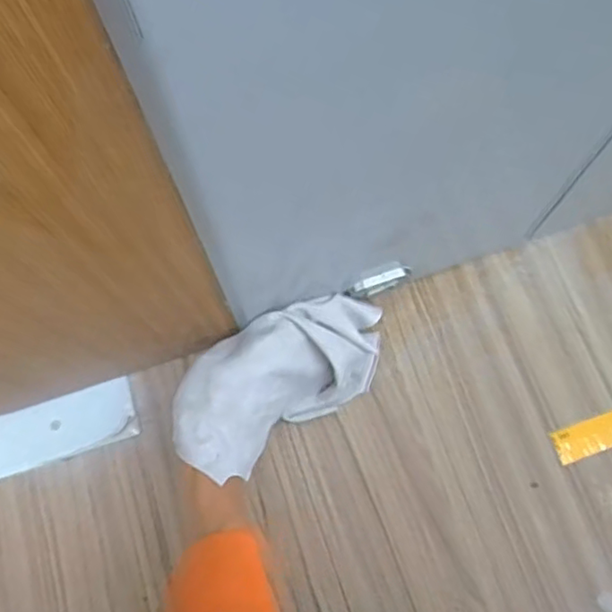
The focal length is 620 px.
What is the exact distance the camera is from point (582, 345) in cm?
60.7

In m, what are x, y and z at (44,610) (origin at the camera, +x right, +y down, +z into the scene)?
(-0.228, 0.266, 0.542)

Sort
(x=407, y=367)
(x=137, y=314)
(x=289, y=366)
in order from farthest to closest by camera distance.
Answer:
1. (x=407, y=367)
2. (x=289, y=366)
3. (x=137, y=314)

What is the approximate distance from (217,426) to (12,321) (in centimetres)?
17.3

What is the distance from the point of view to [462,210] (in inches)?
24.32

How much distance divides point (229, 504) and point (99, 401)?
194mm

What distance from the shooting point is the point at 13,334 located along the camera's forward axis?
41.9cm

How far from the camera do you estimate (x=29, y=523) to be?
1.844 feet

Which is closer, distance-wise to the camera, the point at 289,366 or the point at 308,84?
the point at 289,366

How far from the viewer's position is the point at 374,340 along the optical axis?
58.6 centimetres

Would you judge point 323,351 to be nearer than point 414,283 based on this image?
Yes

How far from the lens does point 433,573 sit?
0.55 meters

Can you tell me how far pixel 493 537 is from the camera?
1.818 ft

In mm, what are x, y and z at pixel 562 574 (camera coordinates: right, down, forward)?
(223, 234, 543)

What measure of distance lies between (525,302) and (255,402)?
0.953 ft

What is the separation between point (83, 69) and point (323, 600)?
0.47 m

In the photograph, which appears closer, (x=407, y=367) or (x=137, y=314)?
(x=137, y=314)

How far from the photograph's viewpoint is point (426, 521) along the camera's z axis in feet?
1.83

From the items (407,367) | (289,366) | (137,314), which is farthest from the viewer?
(407,367)

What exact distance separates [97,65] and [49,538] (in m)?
0.47

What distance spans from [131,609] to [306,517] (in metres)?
0.17

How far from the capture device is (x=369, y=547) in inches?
21.65

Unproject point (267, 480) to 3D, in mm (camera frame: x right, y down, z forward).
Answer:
(-35, 160, 569)
